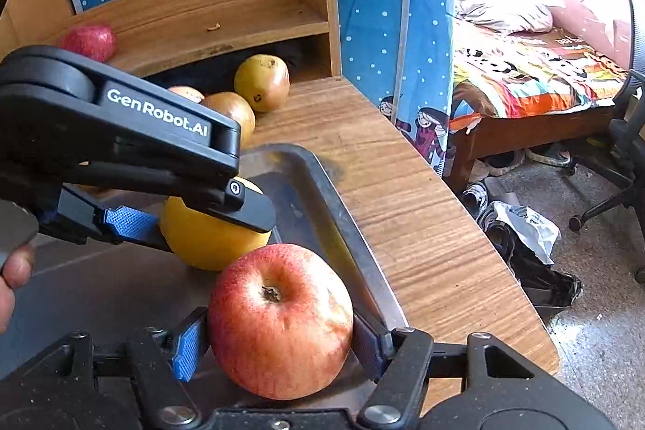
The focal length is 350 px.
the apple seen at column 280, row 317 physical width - 5.2 centimeters
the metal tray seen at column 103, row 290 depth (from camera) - 21.3 centimeters
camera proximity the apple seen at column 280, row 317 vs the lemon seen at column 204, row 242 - the apple
